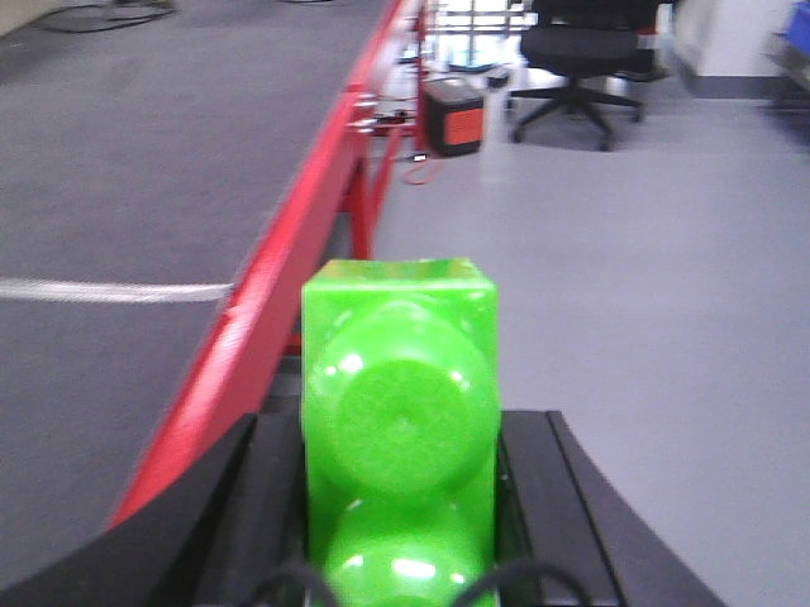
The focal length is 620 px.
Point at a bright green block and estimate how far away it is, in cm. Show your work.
Location: (400, 416)
Edges: (304, 433), (496, 433)
Span in the image = 496 - 304 = 192 px
Real span ≈ 3.0 cm
Distance from the camera = focal length × real span / span in the image = 620 × 3.0 / 192 = 9.7 cm
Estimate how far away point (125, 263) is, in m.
0.702
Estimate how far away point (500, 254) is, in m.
2.078
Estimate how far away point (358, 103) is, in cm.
114.5
